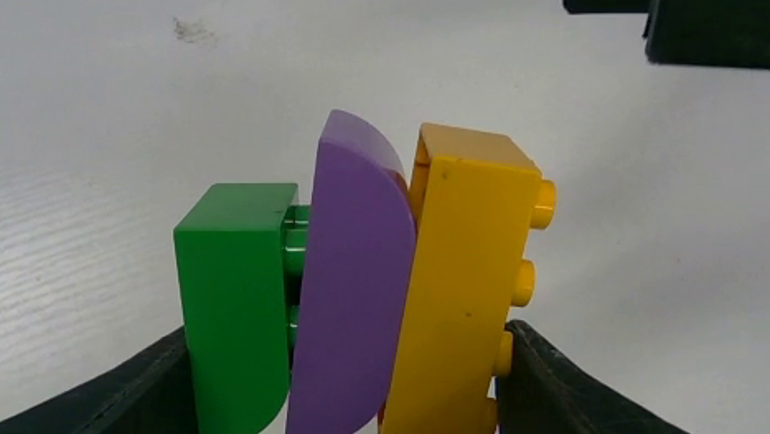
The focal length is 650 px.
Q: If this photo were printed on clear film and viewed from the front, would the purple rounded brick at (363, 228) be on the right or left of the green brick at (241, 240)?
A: right
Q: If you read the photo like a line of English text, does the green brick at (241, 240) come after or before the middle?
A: before
